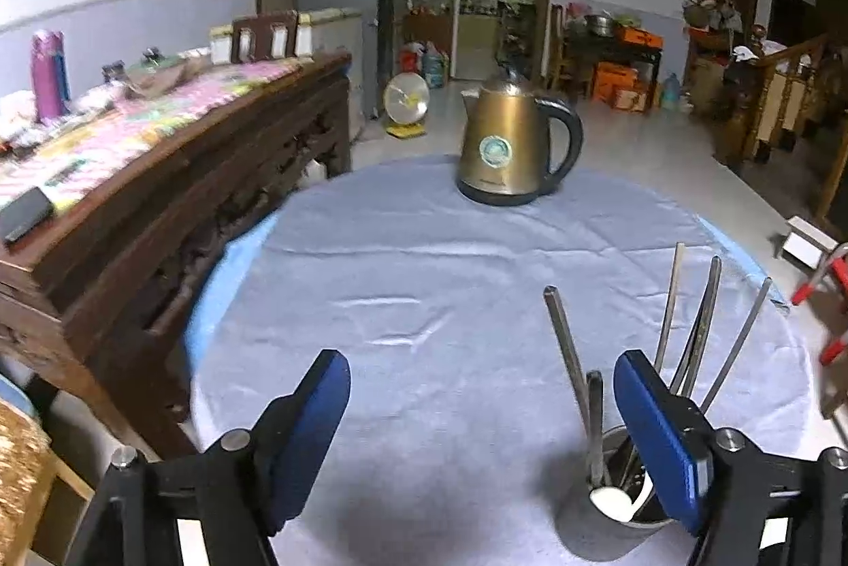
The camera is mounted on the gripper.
The real width of the kettle at (503, 167) is roughly 21 cm.
The vector from the kettle at (503, 167) to the cup at (590, 535) has a length of 57 cm.
Measured from the camera, the kettle at (503, 167) is 69 cm away.
